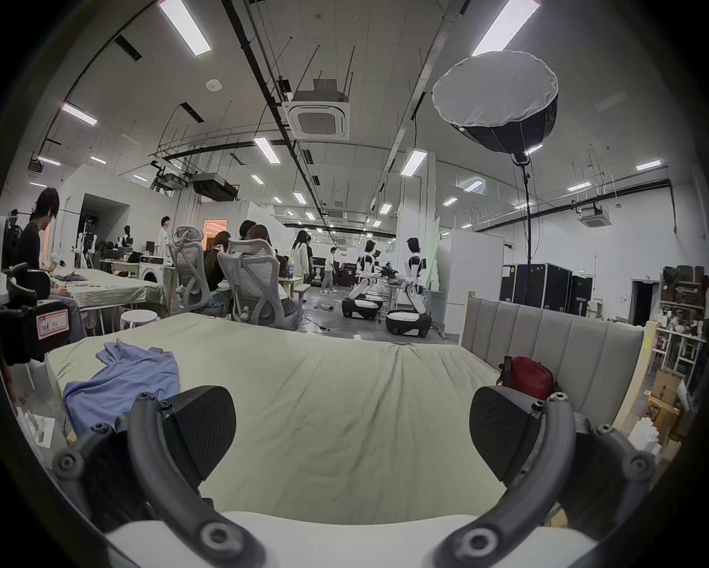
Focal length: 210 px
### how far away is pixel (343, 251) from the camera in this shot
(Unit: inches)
Roughly 317 in.

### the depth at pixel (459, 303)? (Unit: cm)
Roughly 311 cm.

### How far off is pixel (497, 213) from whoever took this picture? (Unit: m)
Roughly 7.01 m.

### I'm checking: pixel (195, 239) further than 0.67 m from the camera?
Yes.

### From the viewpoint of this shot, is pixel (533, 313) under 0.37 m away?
No.

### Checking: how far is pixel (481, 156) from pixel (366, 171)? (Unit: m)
Roughly 4.00 m.

